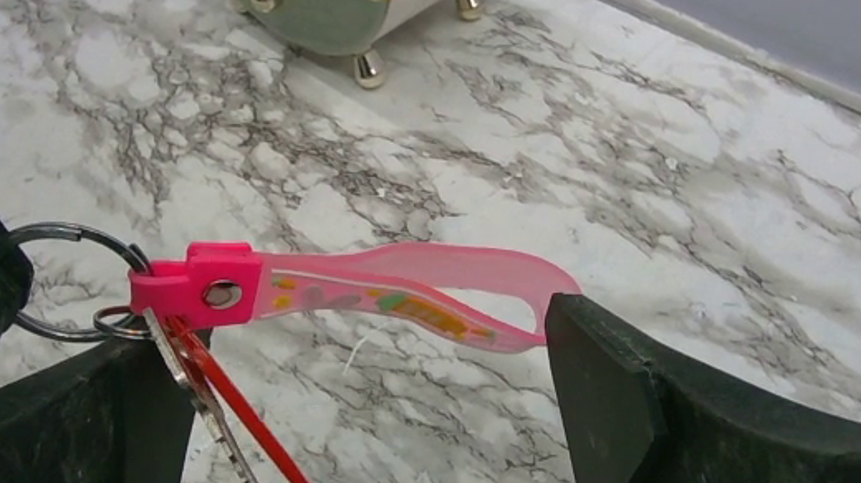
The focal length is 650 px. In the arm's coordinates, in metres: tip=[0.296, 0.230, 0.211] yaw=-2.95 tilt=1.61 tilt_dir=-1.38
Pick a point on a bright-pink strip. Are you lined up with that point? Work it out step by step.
Bright-pink strip: pixel (388, 290)
Spot straight below the gripper: (377, 306)
Gap right in the picture ~ 0.002 m
Gap up in the picture ~ -0.004 m
Picture right, in the arm's axes = (cos(yaw), sin(yaw)) = (cos(-2.95), sin(-2.95)) = (-0.982, -0.190)
Picture up, in the arm's axes = (-sin(yaw), cos(yaw)) = (0.190, -0.982)
Move = gap right * picture right + gap up * picture up = 0.002 * (-0.982, -0.190) + (-0.004) * (0.190, -0.982) = (-0.003, 0.004) m
New position = tip + move = (0.296, 0.230) + (-0.003, 0.004) = (0.293, 0.234) m
Distance to move = sqrt((-0.003)**2 + 0.004**2) = 0.005 m
Lined up (within 0.02 m)? 0.005 < 0.02, so yes
